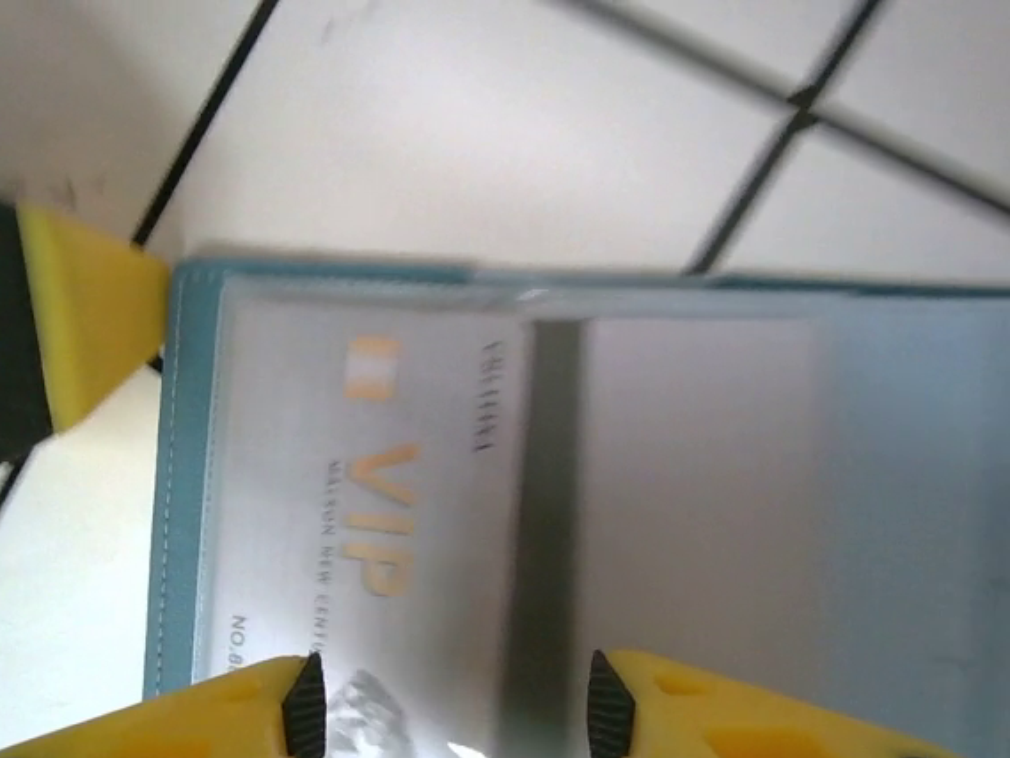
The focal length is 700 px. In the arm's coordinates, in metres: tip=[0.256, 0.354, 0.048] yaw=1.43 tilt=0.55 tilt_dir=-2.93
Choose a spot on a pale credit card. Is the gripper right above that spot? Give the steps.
Pale credit card: pixel (391, 481)
Going straight down, the gripper lands at: (495, 631)
Gap right in the picture ≈ -0.019 m
Gap up in the picture ≈ 0.028 m
Picture right, in the arm's axes = (cos(yaw), sin(yaw)) = (cos(1.43), sin(1.43)) = (0.140, 0.990)
Picture up, in the arm's axes = (-sin(yaw), cos(yaw)) = (-0.990, 0.140)
Move = gap right · picture right + gap up · picture up = -0.019 · (0.140, 0.990) + 0.028 · (-0.990, 0.140) = (-0.030, -0.015) m
Goal = tip + move = (0.256, 0.354) + (-0.030, -0.015) = (0.226, 0.339) m
Length of the move = √((-0.030)² + (-0.015)²) = 0.034 m
Lined up (within 0.02 m)? 0.034 ≥ 0.02, so no
